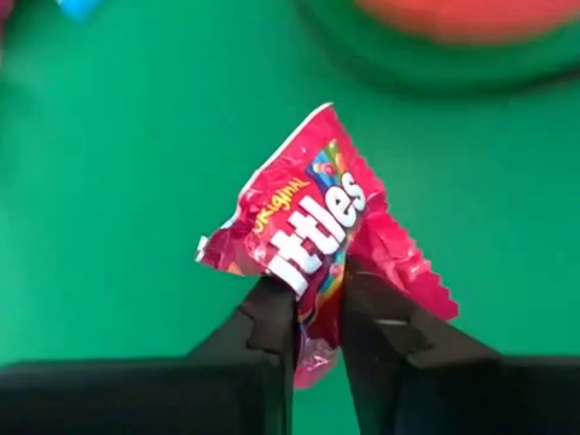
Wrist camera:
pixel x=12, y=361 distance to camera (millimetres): 171
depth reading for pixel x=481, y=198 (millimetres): 174
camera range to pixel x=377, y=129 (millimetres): 177
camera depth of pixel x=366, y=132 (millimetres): 177
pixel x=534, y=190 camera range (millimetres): 173
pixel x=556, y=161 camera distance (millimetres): 174
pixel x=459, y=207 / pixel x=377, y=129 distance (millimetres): 49
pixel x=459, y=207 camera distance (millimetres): 173
